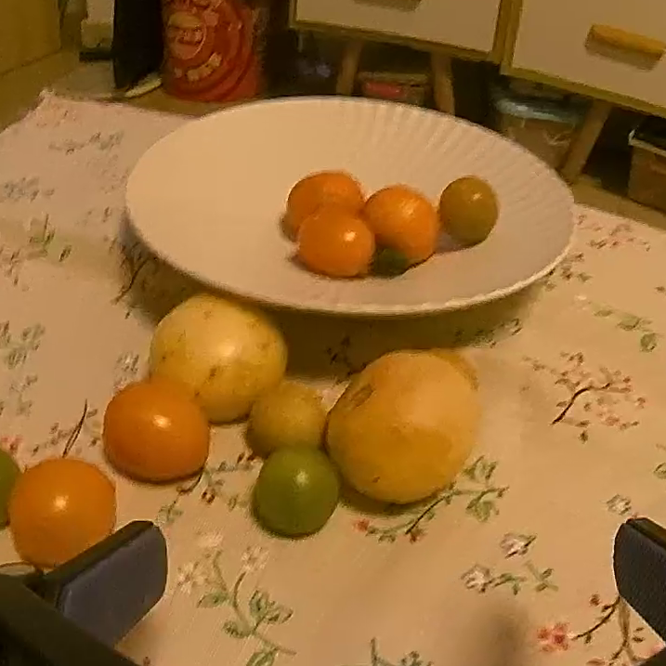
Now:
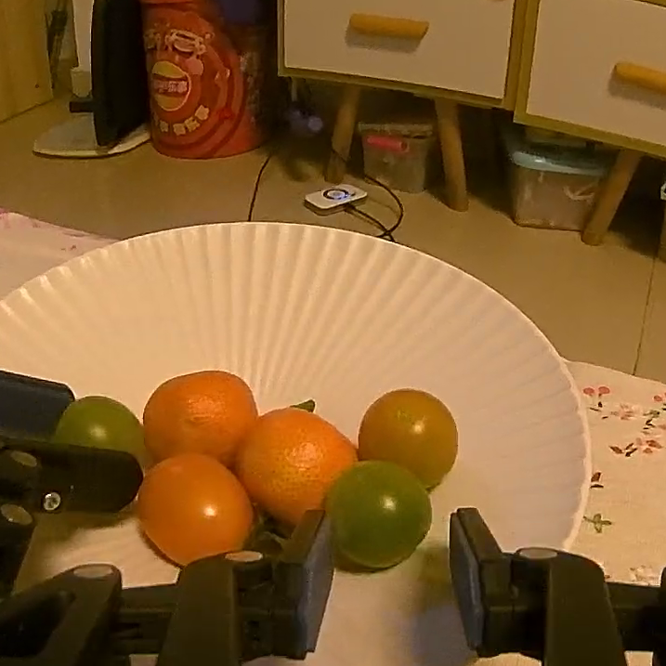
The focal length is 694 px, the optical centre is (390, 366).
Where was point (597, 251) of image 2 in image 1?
[571, 190]
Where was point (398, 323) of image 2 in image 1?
[449, 161]
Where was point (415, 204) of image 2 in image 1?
hidden
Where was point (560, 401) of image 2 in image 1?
[559, 194]
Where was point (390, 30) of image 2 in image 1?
out of view
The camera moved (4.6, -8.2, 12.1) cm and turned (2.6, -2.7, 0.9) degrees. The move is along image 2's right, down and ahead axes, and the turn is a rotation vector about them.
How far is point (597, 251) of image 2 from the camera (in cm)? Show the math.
Match in image 1: (571, 190)
Lens distortion: too large to triangulate
Depth ≈ 103.2 cm
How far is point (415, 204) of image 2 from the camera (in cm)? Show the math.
Match in image 1: hidden, so can't triangulate
Depth ≈ 111.0 cm
